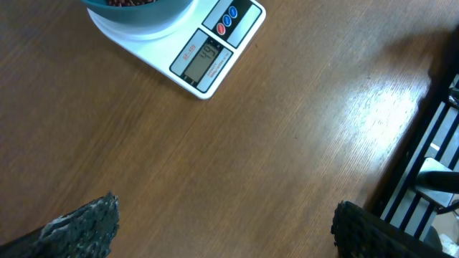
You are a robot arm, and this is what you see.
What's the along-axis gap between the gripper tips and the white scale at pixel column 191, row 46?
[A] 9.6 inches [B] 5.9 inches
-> [A] 9.6 inches
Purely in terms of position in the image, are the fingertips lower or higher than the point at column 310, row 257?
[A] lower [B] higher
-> [B] higher
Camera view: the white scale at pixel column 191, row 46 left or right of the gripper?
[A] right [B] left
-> [B] left
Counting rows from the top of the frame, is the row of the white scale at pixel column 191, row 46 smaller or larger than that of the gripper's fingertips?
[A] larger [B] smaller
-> [B] smaller
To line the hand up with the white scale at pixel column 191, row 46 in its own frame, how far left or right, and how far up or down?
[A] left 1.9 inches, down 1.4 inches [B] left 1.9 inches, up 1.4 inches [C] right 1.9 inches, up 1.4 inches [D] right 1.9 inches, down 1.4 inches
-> [B] left 1.9 inches, up 1.4 inches
